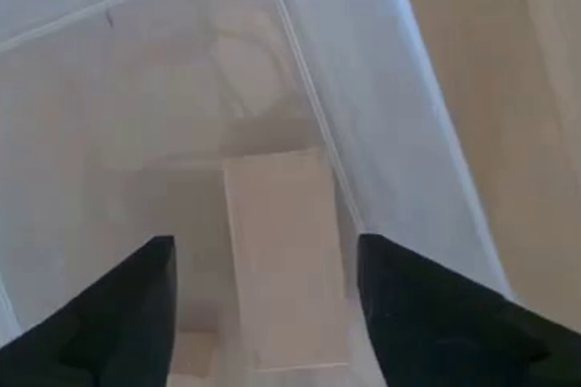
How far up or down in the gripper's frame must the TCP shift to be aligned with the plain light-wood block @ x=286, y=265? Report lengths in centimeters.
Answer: 2.0 centimeters down
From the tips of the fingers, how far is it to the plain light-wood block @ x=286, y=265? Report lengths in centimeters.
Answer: 3.9 centimeters
